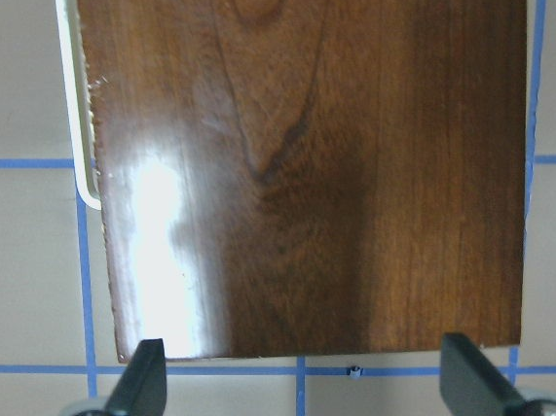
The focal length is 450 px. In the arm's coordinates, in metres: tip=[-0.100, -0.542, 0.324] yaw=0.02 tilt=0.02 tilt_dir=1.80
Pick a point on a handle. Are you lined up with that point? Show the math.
Handle: at (74, 76)
Going straight down, the gripper lands at: (287, 259)
Error right in the image ≈ -0.157 m
Error up in the image ≈ 0.128 m
Image right, in the arm's axes = (cos(yaw), sin(yaw)) = (cos(0.02), sin(0.02)) = (1.000, 0.020)
Image up, in the arm's axes = (-sin(yaw), cos(yaw)) = (-0.020, 1.000)
Move = error right × image right + error up × image up = -0.157 × (1.000, 0.020) + 0.128 × (-0.020, 1.000) = (-0.160, 0.125) m
New position = tip + move = (-0.100, -0.542) + (-0.160, 0.125) = (-0.260, -0.417) m
Length of the move = √((-0.160)² + 0.125²) = 0.203 m
Lined up (within 0.02 m)? 0.203 ≥ 0.02, so no
